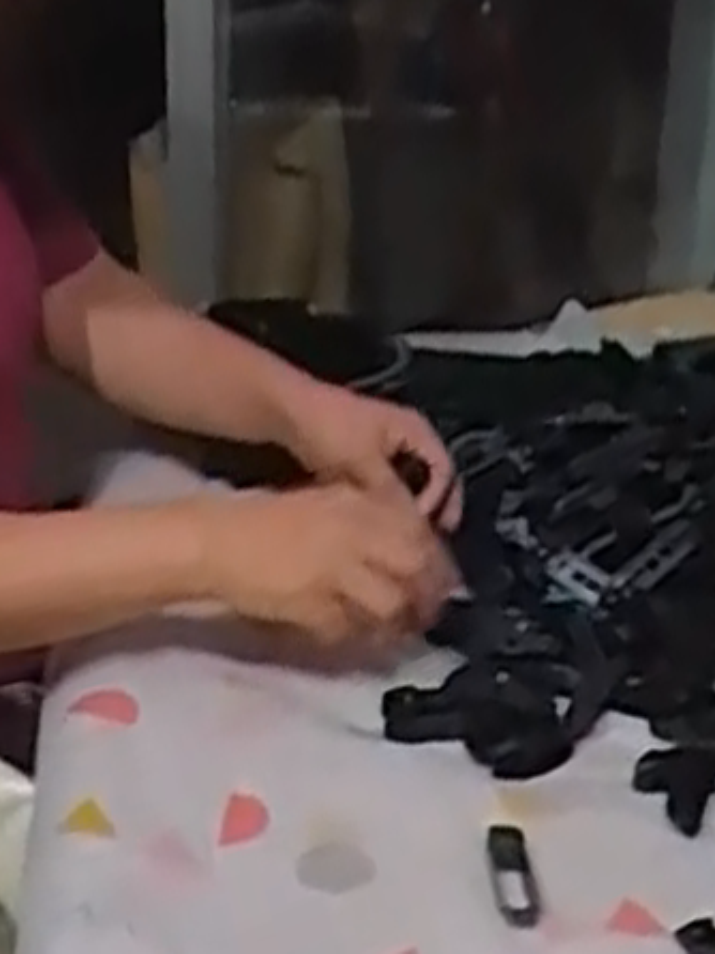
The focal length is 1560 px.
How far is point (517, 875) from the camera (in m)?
0.65
